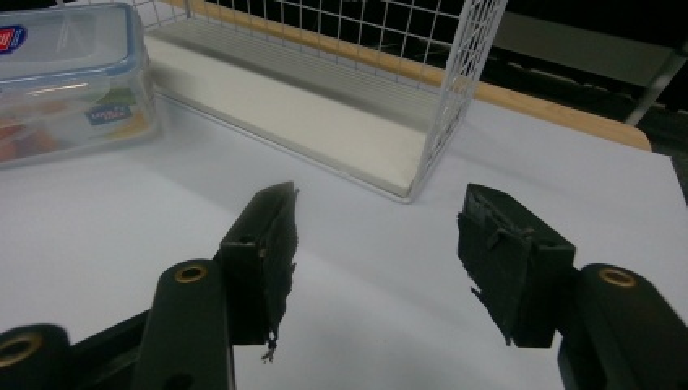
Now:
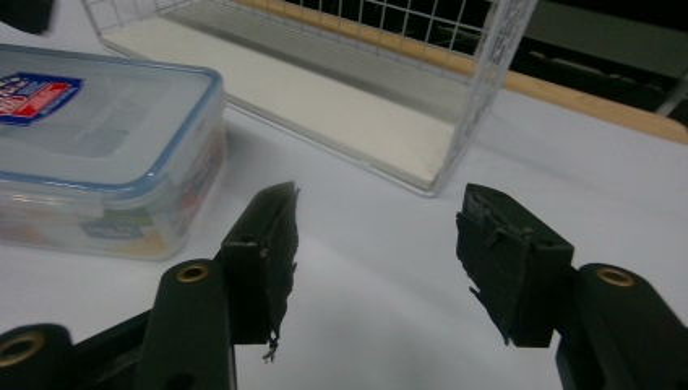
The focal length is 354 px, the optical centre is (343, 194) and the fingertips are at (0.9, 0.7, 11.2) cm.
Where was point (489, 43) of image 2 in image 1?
[452, 59]
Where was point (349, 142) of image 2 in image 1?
[328, 152]
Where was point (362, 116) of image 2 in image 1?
[341, 127]
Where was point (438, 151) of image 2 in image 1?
[413, 159]
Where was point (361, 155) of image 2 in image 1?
[339, 164]
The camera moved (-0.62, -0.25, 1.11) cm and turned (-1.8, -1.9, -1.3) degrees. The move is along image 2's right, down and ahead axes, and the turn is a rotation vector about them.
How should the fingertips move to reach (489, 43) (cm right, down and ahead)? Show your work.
Match in image 1: (452, 59)
Lens distortion: small
Corrected for the turn = (452, 59) rotated by (1.8, 1.9, 1.3) degrees = (470, 47)
Parallax in x = 470 - 489 = -19 px
Pixels from centre = 470 - 343 = 127 px
Depth = (focal length * move right - pixels from centre * move ahead) / parallax = (354 * (-0.62) - 127 * 1.11) / (-19) = (-219.48 - 140.97) / (-19) = -360.45 / (-19) = 19.0 cm
Right of the camera: about 7.9 cm
Down from the camera: about -8.2 cm
Offset = (right, down, depth) - fingertips = (7.9, -8.2, 19.0) - (0.9, 0.7, 11.2) = (7.0, -8.9, 7.8) cm
Between the fingers? no
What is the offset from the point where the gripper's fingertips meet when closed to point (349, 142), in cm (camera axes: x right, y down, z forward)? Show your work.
Match in image 1: (328, 152)
Lens distortion: small
Corrected for the turn = (328, 152) rotated by (1.8, 1.9, 1.3) degrees = (341, 141)
Parallax in x = 341 - 349 = -8 px, too small to triangulate
Depth: about 28.3 cm
Right of the camera = (x - centre x) * depth / focal length = (349 - 343) * 28.3 / 354 = 0.5 cm
Down from the camera = (y - centre y) * depth / focal length = (142 - 194) * 28.3 / 354 = -4.2 cm
Offset = (right, down, depth) - fingertips = (0.5, -4.2, 28.3) - (0.9, 0.7, 11.2) = (-0.4, -4.9, 17.1) cm
Between the fingers? no
